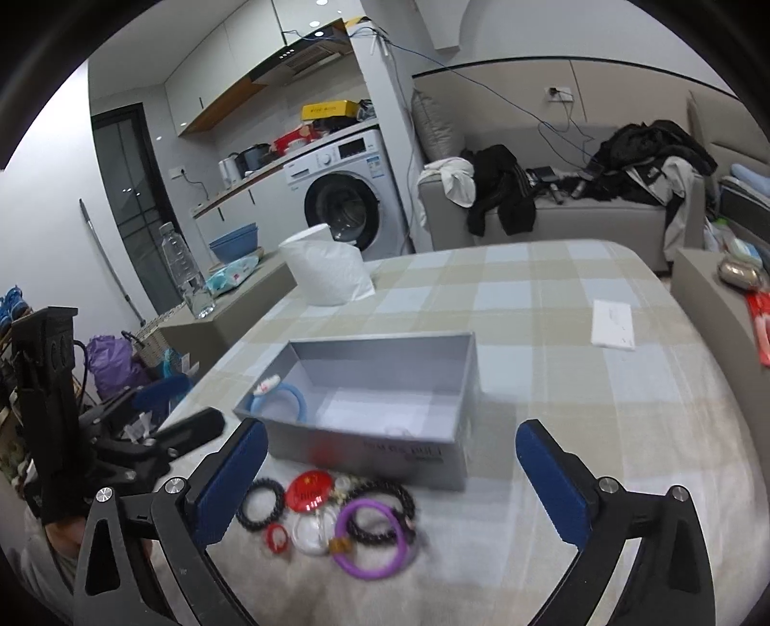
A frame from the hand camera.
Suppose the red round badge seen at [309, 489] and the white card seen at [612, 331] switched positions. On which side of the white card seen at [612, 331] would the red round badge seen at [309, 489] then be, right or left? Return JSON. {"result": "right"}
To crop the red round badge seen at [309, 489] out of the photo while keeping the white card seen at [612, 331], which edge should you trim from: top or bottom? Return JSON. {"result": "bottom"}
If x increases rightward in the image, is the image x of the white card seen at [612, 331] minus the image x of the red round badge seen at [309, 489] positive or negative? Return JSON. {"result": "positive"}
Would the white card seen at [612, 331] need a longer hook than the toilet paper roll seen at [327, 270] to pull it in to the camera? Return JSON. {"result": "no"}
For which would a laser rangefinder at the camera measure a shorter light flight time: the toilet paper roll seen at [327, 270] or the red round badge seen at [309, 489]? Return JSON. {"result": "the red round badge"}
If the photo is revealed on screen with a downward wipe, which of the toilet paper roll seen at [327, 270] or the red round badge seen at [309, 489] shows up first? Return JSON. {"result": "the toilet paper roll"}
